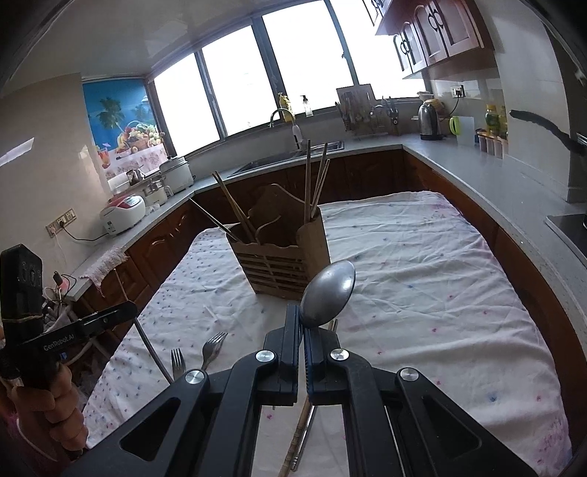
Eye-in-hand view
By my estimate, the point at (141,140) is one hundred seventy-five centimetres from the camera.
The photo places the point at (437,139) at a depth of one hundred seven centimetres.
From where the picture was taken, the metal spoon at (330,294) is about ten centimetres away.
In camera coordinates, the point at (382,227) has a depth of fifty-one centimetres.
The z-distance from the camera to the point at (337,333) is thirty centimetres.
